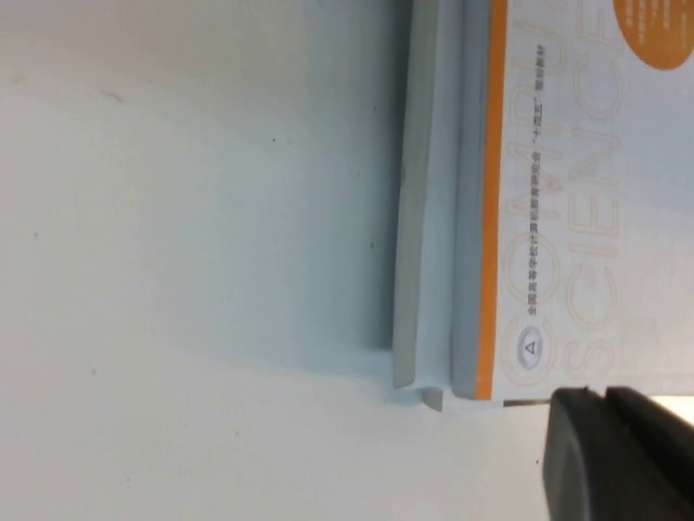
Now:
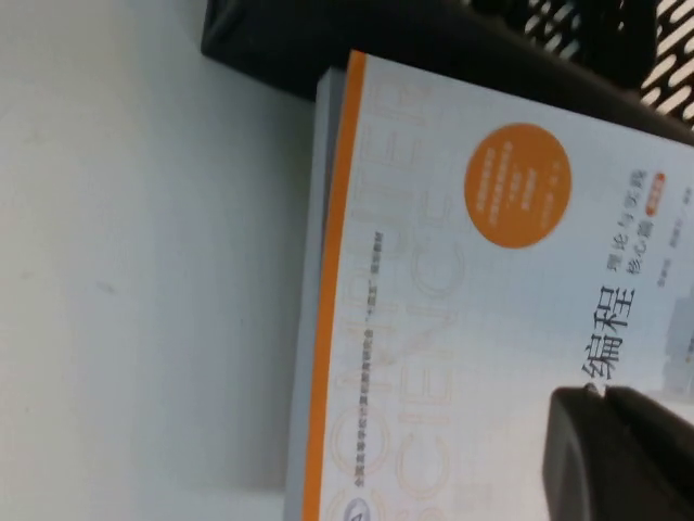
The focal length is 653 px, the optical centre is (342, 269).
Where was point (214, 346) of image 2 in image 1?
[252, 168]
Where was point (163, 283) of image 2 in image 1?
[188, 93]
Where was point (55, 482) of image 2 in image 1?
[86, 311]
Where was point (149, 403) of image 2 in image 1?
[183, 229]
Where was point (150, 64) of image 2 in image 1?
out of view
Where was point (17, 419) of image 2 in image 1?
[36, 243]
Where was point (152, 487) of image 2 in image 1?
[194, 319]
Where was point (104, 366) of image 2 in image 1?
[129, 186]
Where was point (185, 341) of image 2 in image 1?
[219, 161]
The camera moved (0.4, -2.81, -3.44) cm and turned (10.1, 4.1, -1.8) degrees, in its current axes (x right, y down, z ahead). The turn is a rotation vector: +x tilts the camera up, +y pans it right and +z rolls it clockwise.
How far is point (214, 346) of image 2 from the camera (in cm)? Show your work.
Same point in image 1: (252, 168)
Lens distortion: small
With the camera's turn undone = (252, 168) rotated by (-10.1, -4.1, 1.8) degrees = (207, 280)
Shift in y = 280 - 346 = -66 px
Pixels from centre = 280 - 269 = 11 px
Depth = (focal length * move down - pixels from centre * move ahead) / shift = (653 * (-2.81) - 11 * (-3.44)) / (-66) = (-1834.93 - (-37.84)) / (-66) = -1797.09 / (-66) = 27.2 cm
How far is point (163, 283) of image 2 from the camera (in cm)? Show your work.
Same point in image 1: (188, 93)
Lens distortion: small
With the camera's turn undone = (188, 93) rotated by (-10.1, -4.1, 1.8) degrees = (147, 205)
Shift in y = 205 - 283 = -78 px
Pixels from centre = 205 - 269 = -64 px
Depth = (focal length * move down - pixels from centre * move ahead) / shift = (653 * (-2.81) - (-64) * (-3.44)) / (-78) = (-1834.93 - 220.16) / (-78) = -2055.09 / (-78) = 26.3 cm
